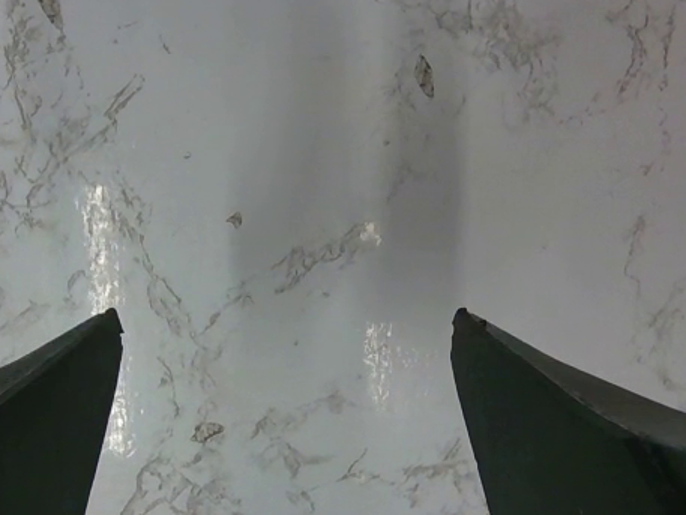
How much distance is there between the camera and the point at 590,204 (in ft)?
0.690

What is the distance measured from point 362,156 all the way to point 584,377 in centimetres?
11.8

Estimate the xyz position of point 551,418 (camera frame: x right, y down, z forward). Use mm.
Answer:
(33, 25, 96)

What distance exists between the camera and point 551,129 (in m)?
0.205

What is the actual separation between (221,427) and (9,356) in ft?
0.274

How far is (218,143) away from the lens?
7.82 inches

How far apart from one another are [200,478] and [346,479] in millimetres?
56

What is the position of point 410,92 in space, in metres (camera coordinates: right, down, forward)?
(0.022, -0.056, 0.199)

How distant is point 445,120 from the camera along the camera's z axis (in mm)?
202

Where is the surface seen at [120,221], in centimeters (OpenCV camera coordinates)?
(-7.9, -1.3, 20.2)

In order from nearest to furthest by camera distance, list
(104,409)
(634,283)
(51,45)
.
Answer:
(104,409), (51,45), (634,283)

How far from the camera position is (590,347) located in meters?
0.221

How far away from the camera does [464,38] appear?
0.197 metres

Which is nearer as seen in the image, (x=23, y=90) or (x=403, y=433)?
(x=23, y=90)

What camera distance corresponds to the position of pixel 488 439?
0.414 feet

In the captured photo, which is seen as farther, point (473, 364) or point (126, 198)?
point (126, 198)

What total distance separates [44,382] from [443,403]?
0.507ft

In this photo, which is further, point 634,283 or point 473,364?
point 634,283

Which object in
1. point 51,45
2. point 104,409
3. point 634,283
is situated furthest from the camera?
point 634,283

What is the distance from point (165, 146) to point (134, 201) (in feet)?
0.074

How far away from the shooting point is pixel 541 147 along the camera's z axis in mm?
206

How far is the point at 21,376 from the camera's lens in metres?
0.098

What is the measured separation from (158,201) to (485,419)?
0.431 ft
